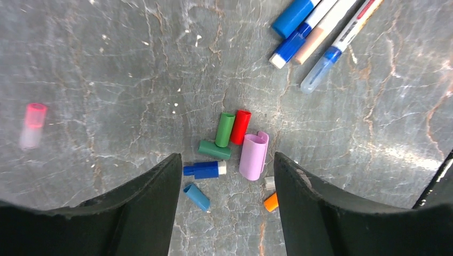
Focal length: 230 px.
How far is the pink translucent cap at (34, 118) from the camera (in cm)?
19.5
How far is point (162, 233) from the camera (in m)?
0.10
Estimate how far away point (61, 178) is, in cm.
22.2
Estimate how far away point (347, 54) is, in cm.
20.2
